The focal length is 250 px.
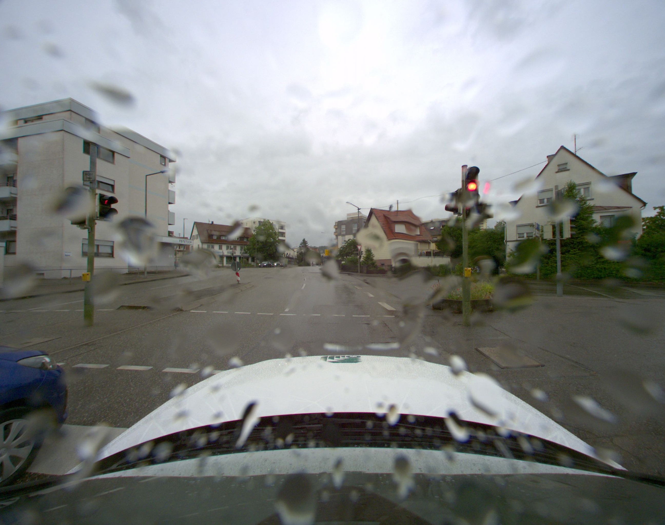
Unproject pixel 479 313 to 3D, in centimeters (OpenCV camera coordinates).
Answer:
(374, 135, 652)

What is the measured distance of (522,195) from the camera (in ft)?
74.5

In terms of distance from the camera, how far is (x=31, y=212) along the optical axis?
2073cm

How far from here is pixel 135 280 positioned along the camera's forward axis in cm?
1928

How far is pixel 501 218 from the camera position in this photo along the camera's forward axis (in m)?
29.3

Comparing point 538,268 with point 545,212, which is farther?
point 545,212

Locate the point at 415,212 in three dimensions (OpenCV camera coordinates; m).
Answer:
(12.44, -7.55, 39.44)

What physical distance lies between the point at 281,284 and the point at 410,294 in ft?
26.5

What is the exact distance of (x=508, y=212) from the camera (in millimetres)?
23319

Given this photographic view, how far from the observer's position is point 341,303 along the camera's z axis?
9.05 meters

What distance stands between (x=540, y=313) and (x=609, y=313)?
4.76ft

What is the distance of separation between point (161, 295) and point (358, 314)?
900 centimetres

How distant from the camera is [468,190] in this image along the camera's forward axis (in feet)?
17.5

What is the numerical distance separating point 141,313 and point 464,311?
8478mm

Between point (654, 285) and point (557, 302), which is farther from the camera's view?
point (654, 285)

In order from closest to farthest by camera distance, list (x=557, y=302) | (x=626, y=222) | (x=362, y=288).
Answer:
1. (x=557, y=302)
2. (x=362, y=288)
3. (x=626, y=222)

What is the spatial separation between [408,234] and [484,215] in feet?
98.4

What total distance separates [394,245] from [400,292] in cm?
2128

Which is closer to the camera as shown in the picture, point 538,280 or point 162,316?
point 162,316

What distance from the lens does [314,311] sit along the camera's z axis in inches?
296

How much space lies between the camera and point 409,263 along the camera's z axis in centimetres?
2969

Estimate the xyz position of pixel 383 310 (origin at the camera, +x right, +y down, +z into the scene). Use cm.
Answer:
(145, 153, 780)

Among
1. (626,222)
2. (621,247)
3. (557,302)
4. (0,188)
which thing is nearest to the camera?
(557,302)
